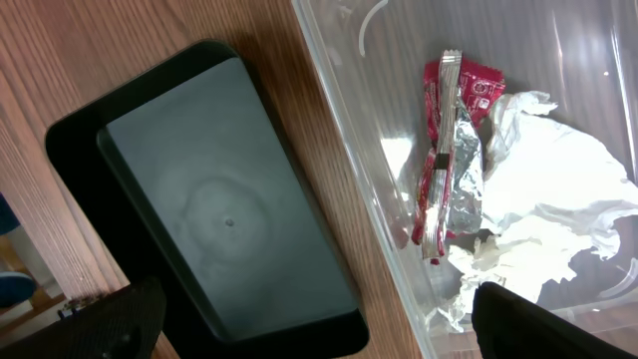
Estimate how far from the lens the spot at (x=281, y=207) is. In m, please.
The spot at (x=281, y=207) sits about 0.286 m away.
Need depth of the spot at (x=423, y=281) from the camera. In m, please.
The camera is 0.283 m from the spot at (x=423, y=281).
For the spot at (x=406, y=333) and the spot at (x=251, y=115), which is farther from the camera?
The spot at (x=406, y=333) is the farther one.
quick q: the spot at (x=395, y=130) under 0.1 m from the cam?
No
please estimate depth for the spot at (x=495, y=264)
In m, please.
0.239 m or so.
